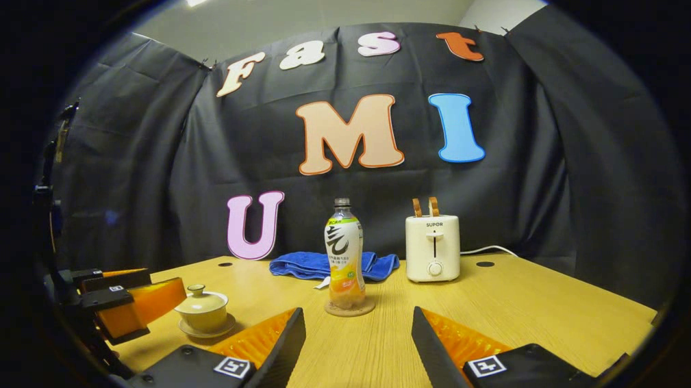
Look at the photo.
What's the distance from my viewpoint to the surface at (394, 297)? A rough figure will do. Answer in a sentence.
The surface at (394, 297) sits about 40 cm away.
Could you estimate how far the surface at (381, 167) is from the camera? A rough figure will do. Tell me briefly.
75 cm or so.
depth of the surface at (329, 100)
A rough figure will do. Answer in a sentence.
That's 81 cm.
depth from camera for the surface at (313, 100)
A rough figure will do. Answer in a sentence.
I'd say 82 cm.
